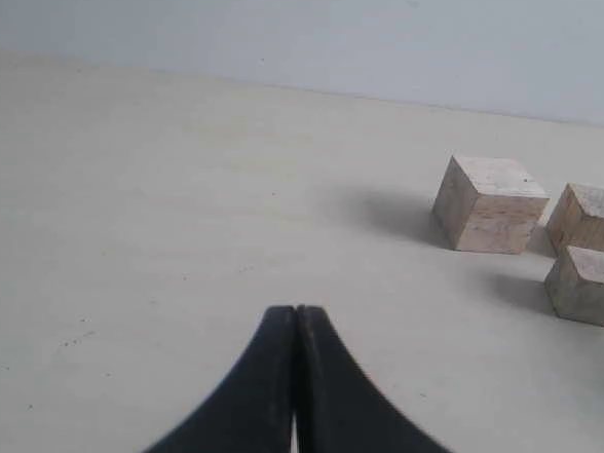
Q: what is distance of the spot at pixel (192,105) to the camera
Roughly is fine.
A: Estimated at 24 inches.
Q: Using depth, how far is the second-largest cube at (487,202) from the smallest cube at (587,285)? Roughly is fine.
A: My estimate is 4 inches.
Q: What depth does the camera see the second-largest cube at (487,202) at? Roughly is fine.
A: 16 inches or so.
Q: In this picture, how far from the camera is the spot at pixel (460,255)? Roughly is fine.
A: I'd say 17 inches.
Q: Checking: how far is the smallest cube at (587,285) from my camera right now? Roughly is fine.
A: Around 15 inches.
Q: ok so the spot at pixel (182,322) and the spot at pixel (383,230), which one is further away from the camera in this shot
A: Looks like the spot at pixel (383,230).
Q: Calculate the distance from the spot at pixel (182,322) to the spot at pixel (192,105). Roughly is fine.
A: Estimated: 14 inches.
